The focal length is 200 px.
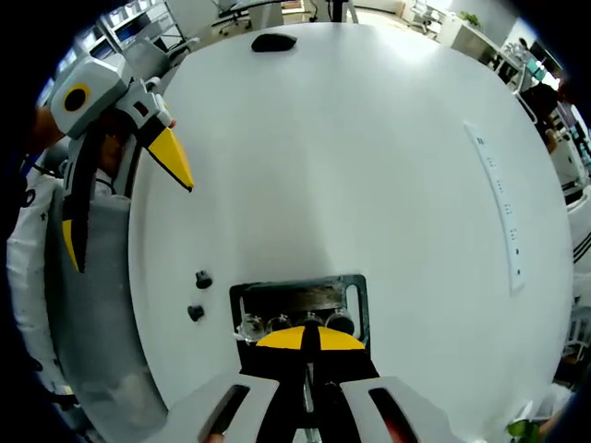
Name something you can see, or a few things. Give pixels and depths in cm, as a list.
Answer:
- vials [278,323]: 13.6 cm
- vise [295,287]: 14.8 cm

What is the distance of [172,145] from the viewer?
3.82 inches

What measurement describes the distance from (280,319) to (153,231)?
211 mm

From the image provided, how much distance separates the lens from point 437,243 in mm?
190

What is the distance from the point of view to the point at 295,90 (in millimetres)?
233

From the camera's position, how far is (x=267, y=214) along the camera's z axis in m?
0.20

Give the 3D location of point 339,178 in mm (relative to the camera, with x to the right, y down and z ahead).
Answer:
(37, -64, 206)

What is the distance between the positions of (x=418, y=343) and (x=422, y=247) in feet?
0.36

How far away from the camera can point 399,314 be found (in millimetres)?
180

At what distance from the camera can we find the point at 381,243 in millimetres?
193

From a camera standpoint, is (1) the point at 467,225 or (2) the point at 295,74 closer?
(1) the point at 467,225

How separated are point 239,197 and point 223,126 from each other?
12.1 cm

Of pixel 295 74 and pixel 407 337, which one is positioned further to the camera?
pixel 295 74

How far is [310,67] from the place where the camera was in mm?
244

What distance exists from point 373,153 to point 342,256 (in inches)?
5.05

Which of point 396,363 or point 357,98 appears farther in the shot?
point 357,98

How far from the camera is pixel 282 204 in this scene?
0.670 ft

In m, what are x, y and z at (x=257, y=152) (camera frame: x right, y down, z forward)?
(-0.058, -0.102, 0.217)
